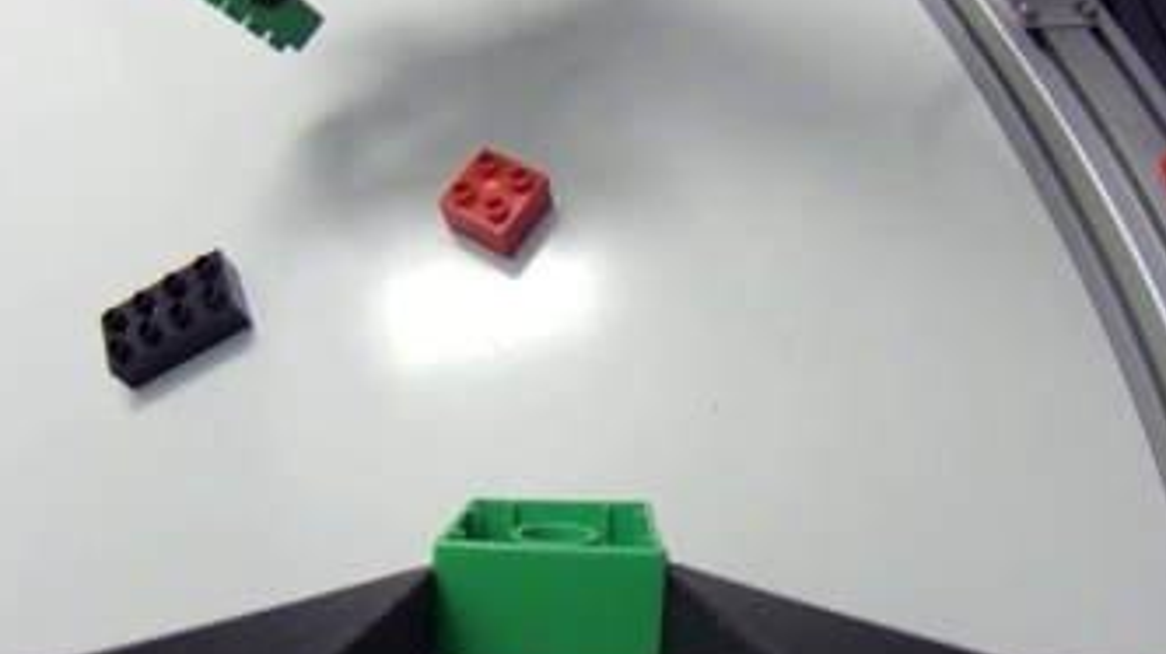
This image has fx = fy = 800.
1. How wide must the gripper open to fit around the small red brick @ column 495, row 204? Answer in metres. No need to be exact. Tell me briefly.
Around 0.03 m across.
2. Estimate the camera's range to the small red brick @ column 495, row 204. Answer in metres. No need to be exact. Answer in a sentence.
The depth is 0.30 m.
